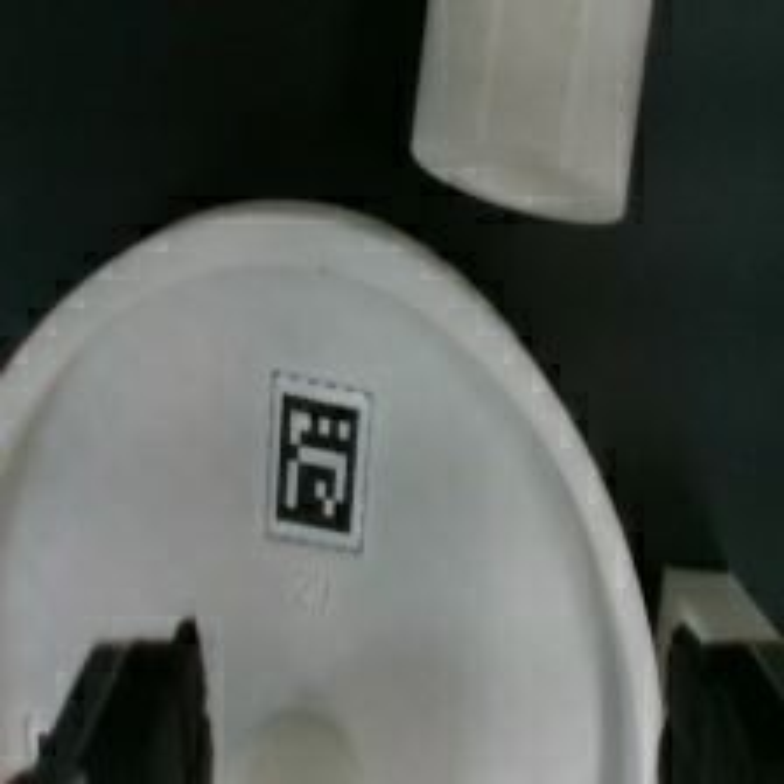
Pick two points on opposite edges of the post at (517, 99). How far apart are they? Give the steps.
True span ≈ 4.1 cm
Opposite edges: (417, 87), (636, 115)
Apparent span = √((636 − 417)² + (115 − 87)²) = 221 px
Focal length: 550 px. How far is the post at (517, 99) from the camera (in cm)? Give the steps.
Distance from the camera = focal length × true span / apparent span = 550 × 4.1 / 221 = 10.2 cm
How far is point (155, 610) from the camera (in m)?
0.147
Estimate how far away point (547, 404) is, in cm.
12.8
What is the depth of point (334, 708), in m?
0.154
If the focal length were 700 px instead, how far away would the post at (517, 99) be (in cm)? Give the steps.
Distance from the camera = focal length × true span / apparent span = 700 × 4.1 / 221 = 13.0 cm
